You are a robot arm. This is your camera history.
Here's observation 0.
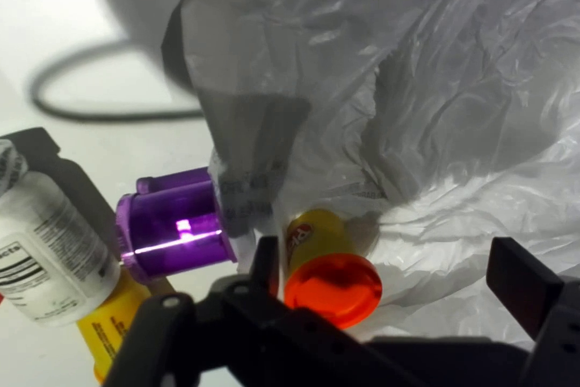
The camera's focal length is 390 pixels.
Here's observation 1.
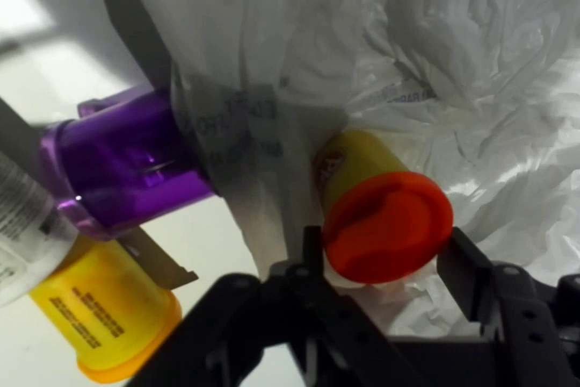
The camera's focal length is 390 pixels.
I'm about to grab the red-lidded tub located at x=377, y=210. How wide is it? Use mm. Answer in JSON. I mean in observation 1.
{"answer_mm": 59}
